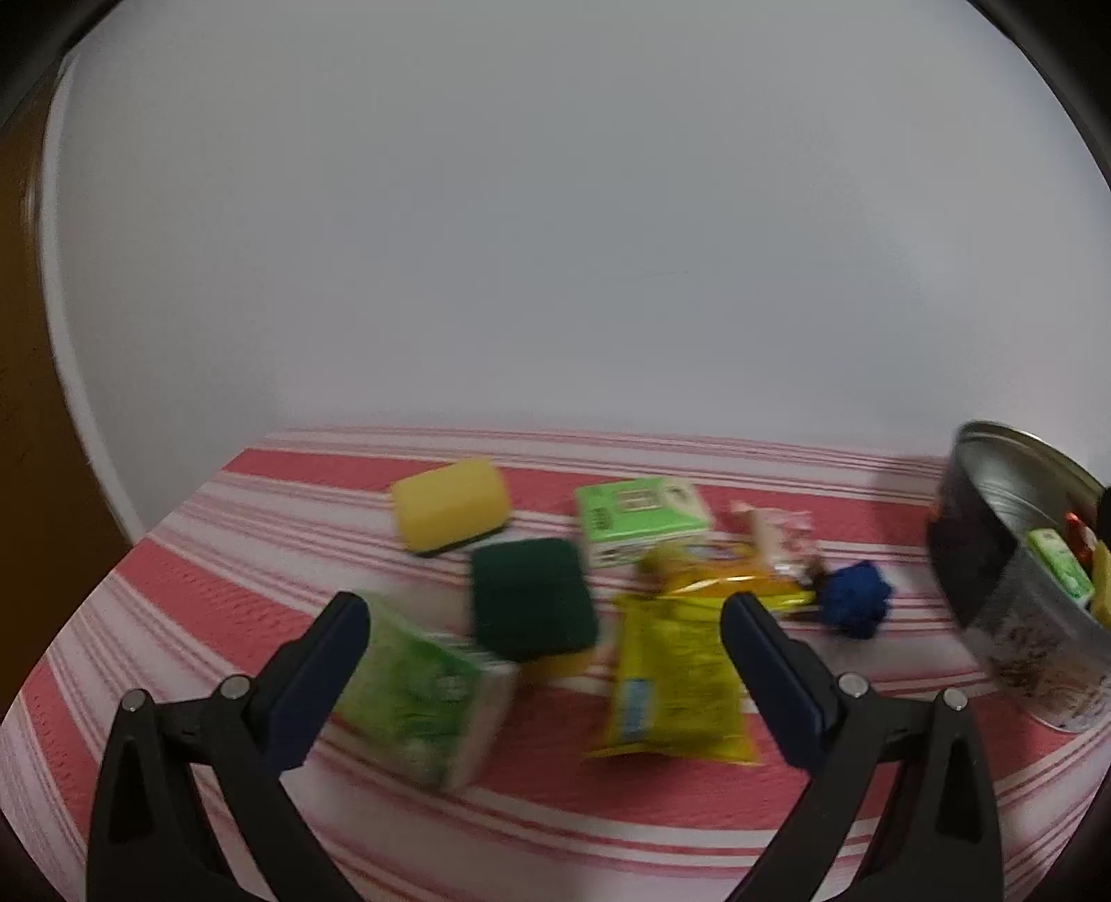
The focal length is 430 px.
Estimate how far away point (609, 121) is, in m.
0.239
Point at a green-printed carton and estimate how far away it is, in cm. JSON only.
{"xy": [431, 701], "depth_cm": 12.6}
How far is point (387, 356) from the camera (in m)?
0.385
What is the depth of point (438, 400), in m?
0.398
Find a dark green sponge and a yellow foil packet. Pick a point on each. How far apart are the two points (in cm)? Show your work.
Dark green sponge: at (532, 597), depth ≈ 17.9 cm
Yellow foil packet: at (671, 681), depth ≈ 15.0 cm
Gap in the image plane ≈ 6.2 cm
Depth gap = 17.9 − 15.0 = 2.9 cm
Total distance = √(gap in the image plane² + depth gap²) = √(6.2² + 2.9²) = 6.8 cm
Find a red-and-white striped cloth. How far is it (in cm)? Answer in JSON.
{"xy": [209, 597], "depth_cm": 21.2}
